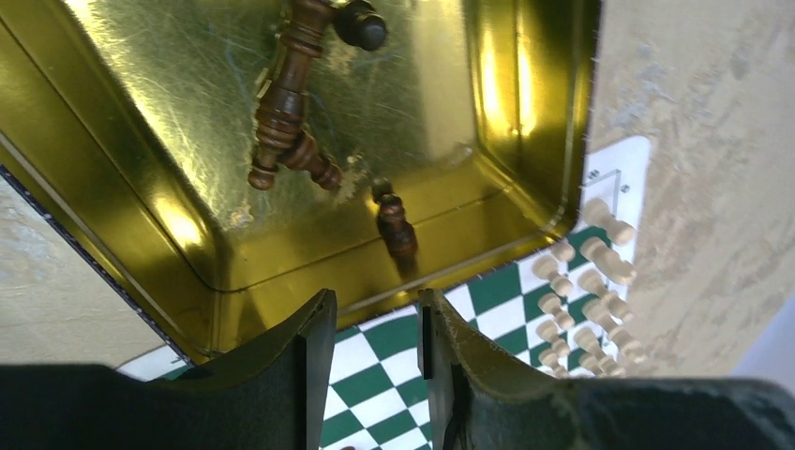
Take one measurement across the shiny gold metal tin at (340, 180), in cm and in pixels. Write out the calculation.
Actual size ≈ 18.1 cm
Endpoints: (21, 180), (578, 180)
Size in the image = 578 - 21 = 557 px
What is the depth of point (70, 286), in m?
0.17
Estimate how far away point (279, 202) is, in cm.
18.1
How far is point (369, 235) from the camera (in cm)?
20.3
